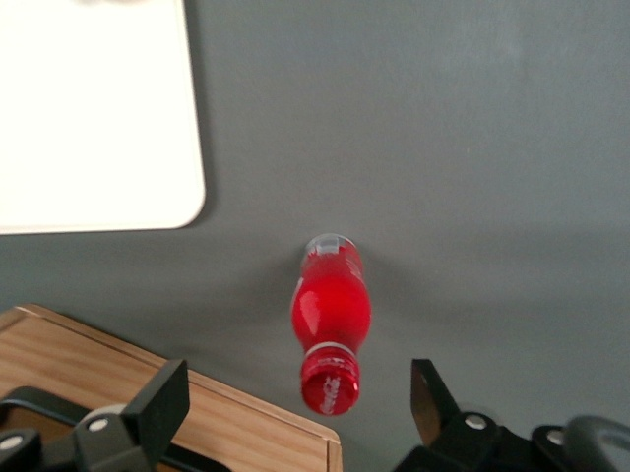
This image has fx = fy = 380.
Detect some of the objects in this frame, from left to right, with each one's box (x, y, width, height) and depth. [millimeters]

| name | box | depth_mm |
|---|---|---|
| white tray | [0, 0, 205, 233] | 313 |
| red plastic bottle | [291, 234, 80, 181] | 214 |

